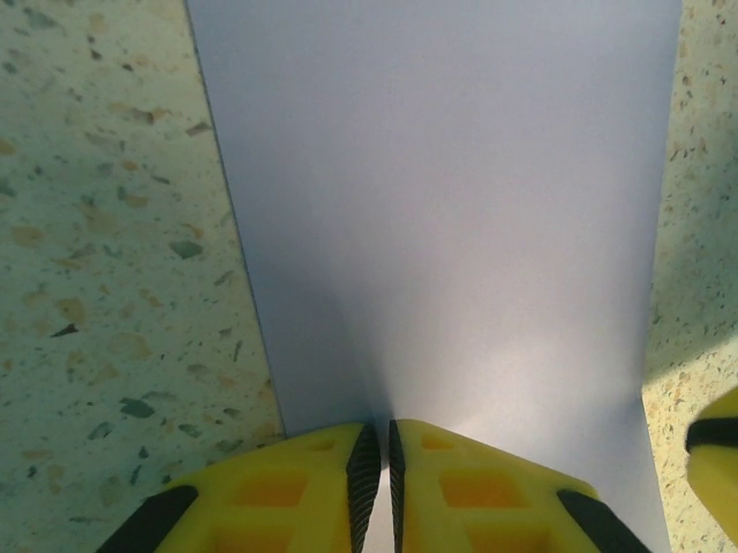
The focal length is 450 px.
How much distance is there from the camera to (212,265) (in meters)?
0.070

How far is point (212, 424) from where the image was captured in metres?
0.076

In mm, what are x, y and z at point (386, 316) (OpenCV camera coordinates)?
(3, 8, 86)

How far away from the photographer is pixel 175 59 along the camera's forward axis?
0.061 m

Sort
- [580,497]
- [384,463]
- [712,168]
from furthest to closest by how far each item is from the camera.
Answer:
1. [712,168]
2. [384,463]
3. [580,497]

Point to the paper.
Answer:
(450, 196)

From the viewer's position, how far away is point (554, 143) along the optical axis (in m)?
0.092

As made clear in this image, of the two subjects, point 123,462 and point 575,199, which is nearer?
point 123,462

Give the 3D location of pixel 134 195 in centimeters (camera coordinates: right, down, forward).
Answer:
(-3.3, -1.1, 6.3)

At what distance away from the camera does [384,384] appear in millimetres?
89

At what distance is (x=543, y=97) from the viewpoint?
0.088 metres

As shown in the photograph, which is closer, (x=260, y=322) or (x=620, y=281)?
(x=260, y=322)

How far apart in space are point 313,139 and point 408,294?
0.034 meters

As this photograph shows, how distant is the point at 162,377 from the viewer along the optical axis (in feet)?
0.232

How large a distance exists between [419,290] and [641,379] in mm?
84

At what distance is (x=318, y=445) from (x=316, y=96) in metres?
0.058

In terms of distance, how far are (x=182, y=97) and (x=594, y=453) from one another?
13.5 centimetres

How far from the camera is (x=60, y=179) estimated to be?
0.192 feet
